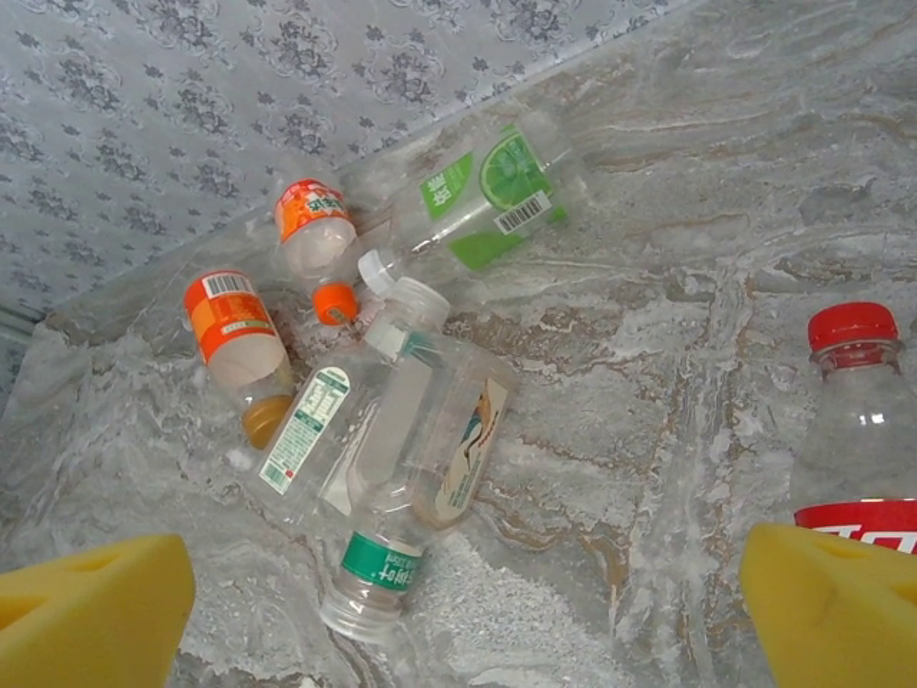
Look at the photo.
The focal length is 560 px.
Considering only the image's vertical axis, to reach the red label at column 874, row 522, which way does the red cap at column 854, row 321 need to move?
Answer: down
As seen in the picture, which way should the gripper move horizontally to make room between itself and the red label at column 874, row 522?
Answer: left
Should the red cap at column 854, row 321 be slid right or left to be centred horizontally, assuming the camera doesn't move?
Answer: left
